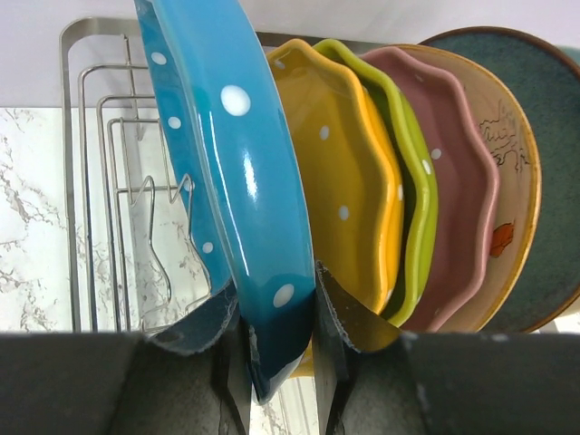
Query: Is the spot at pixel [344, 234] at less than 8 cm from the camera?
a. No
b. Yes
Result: a.
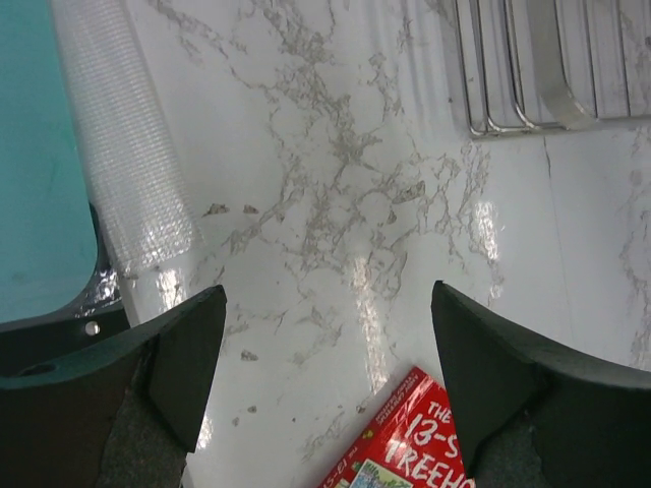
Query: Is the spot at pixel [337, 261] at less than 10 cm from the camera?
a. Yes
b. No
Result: b.
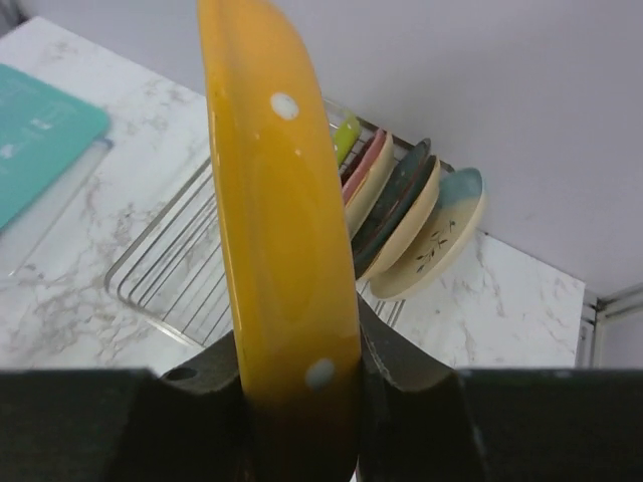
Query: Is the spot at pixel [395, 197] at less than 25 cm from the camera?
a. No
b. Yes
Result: a.
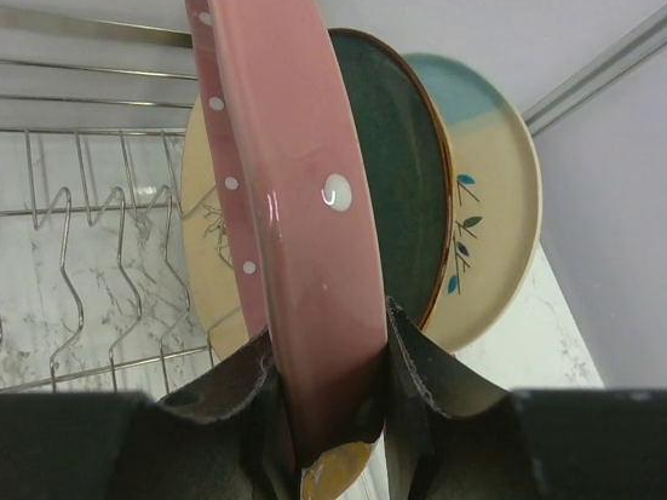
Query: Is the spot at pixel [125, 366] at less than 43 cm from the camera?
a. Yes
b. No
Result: a.
